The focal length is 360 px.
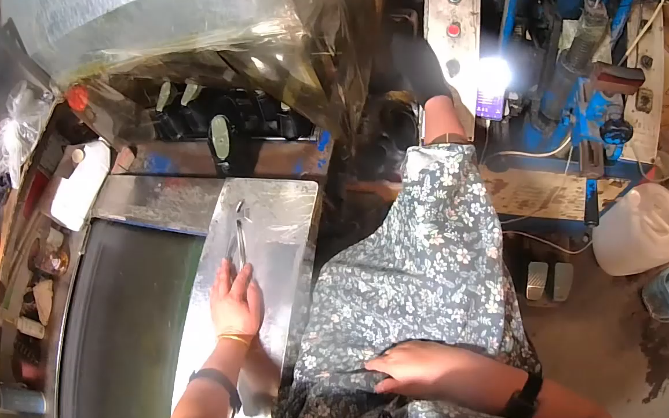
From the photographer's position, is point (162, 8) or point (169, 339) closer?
point (162, 8)

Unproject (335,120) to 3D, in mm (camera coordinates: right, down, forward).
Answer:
(0, -208, 827)

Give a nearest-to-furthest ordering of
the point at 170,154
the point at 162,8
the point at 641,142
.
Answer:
the point at 162,8 → the point at 641,142 → the point at 170,154

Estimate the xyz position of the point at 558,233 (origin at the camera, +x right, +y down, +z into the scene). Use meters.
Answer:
(0.886, 0.106, 1.225)

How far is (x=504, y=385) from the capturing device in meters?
0.352

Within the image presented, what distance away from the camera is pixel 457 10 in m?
0.709

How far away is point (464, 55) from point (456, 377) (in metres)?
0.690

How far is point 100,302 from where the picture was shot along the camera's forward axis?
0.736 metres

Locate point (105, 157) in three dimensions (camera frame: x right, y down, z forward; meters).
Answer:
(-0.679, -0.141, 0.888)

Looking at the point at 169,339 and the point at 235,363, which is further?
the point at 169,339

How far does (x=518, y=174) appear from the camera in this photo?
0.859 meters

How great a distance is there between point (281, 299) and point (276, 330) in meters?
0.057

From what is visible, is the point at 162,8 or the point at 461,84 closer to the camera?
the point at 162,8

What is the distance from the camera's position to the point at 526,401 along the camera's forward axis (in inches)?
13.16

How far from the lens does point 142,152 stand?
3.235 feet

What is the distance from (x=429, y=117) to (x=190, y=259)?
580 mm

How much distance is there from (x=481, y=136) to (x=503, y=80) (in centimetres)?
15.7

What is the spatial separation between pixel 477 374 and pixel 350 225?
74.2cm

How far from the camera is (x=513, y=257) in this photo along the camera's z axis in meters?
1.255

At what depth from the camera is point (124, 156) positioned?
942 mm

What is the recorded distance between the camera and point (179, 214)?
75.9 centimetres

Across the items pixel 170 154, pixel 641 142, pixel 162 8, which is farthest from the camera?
pixel 170 154

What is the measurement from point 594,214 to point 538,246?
89.8cm
